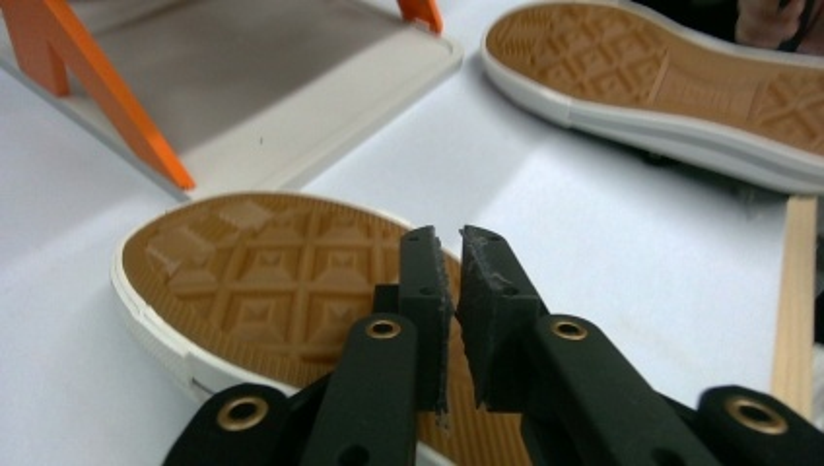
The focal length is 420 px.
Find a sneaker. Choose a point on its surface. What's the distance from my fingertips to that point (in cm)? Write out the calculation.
Where the fingertips would meet: at (447, 261), depth ≈ 11.4 cm
Sneaker: at (708, 101), depth ≈ 24.3 cm
Forward = object depth − fingertip depth = 24.3 − 11.4 = 12.9 cm
Right of the fingertips ≈ 16.3 cm
Down from the fingertips ≈ -8.4 cm
Total distance = √(forward² + right² + down²) = √(12.9² + 16.3² + (-8.4)²) = 22.4 cm
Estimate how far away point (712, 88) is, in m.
0.25
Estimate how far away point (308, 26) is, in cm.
33.2
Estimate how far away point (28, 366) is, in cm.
16.3
